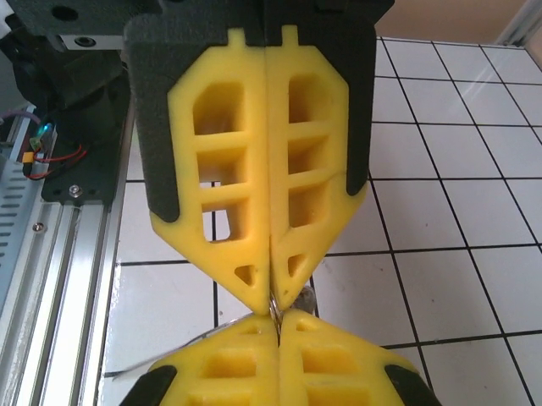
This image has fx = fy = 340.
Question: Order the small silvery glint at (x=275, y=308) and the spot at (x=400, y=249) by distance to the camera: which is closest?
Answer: small silvery glint at (x=275, y=308)

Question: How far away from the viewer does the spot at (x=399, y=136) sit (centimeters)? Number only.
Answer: 48

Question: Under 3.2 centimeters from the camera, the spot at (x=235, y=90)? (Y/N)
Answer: N

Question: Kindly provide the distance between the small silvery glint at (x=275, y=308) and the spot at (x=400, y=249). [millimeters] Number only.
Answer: 335

